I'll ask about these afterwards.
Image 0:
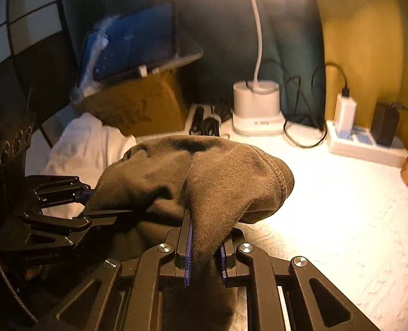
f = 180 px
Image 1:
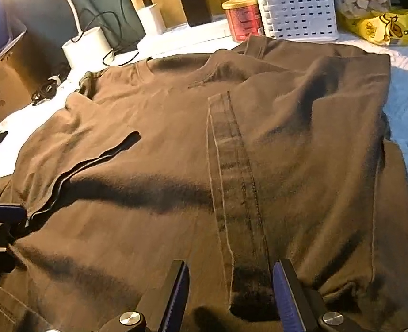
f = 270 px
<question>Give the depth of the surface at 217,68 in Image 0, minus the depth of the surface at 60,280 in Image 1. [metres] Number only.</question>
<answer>0.173</answer>
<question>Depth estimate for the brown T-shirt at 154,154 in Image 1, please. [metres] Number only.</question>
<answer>0.216</answer>
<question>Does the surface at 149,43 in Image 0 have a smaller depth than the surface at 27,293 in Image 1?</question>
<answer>Nope.</answer>
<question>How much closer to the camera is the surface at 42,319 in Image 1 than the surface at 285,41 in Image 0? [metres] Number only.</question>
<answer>0.088</answer>
